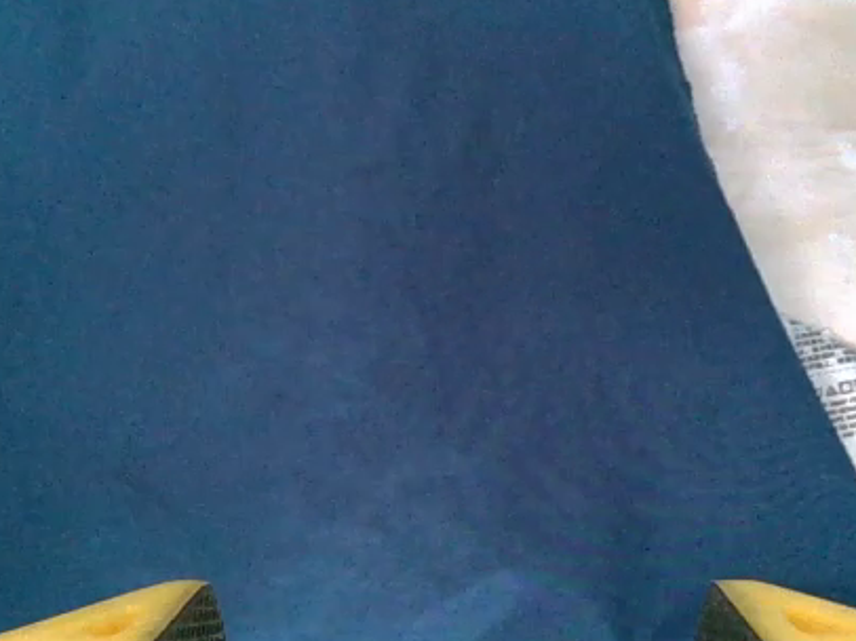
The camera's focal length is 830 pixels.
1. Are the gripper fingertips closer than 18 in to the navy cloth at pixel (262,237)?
Yep
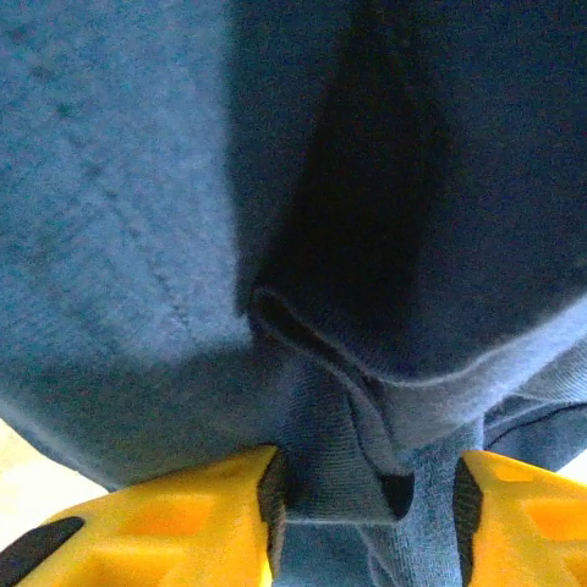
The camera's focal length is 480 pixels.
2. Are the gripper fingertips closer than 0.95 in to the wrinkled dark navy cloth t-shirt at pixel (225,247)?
Nope
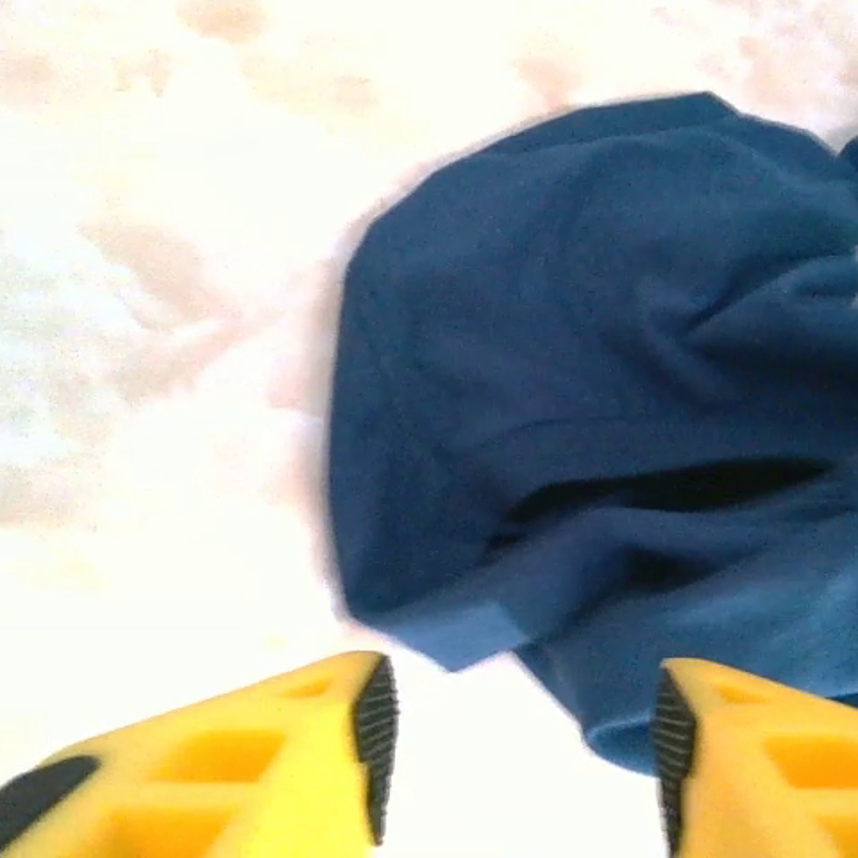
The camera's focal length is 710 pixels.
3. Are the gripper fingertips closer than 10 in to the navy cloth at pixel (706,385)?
Yep
